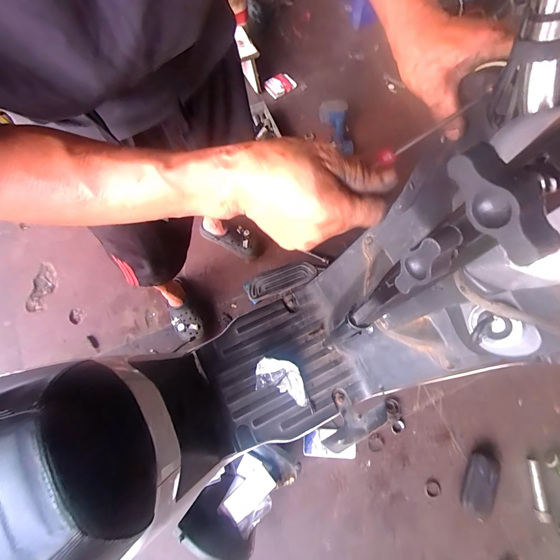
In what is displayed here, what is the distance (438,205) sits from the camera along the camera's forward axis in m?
0.500

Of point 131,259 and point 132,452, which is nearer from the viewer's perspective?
point 132,452

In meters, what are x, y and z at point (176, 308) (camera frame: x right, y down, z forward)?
(-0.341, 0.095, 1.025)

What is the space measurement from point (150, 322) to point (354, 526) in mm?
898

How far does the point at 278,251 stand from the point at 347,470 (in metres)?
0.747

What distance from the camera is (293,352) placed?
76.7 centimetres

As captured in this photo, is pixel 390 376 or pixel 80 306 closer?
pixel 390 376

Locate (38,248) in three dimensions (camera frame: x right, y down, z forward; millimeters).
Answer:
(-794, -103, 1027)

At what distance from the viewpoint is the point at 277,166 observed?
0.705 ft

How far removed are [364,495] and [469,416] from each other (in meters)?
0.429

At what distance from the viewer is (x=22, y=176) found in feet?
0.718

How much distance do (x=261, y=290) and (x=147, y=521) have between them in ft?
1.800

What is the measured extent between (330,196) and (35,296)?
1187mm

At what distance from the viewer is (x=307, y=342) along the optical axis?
2.606 ft

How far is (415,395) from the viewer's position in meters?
1.047

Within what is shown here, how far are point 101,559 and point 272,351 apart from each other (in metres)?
0.462

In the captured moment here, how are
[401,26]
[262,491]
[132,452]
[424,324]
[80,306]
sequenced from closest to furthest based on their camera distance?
[401,26], [132,452], [424,324], [262,491], [80,306]

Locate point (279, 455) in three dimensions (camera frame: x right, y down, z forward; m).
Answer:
(-0.002, 0.526, 0.933)

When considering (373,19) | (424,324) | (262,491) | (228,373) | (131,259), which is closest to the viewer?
(424,324)

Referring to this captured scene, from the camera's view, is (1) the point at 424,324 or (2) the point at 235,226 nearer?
(1) the point at 424,324

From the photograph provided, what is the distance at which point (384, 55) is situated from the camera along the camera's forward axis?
4.876ft

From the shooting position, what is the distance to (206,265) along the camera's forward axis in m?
1.153

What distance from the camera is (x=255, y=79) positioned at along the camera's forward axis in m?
1.466
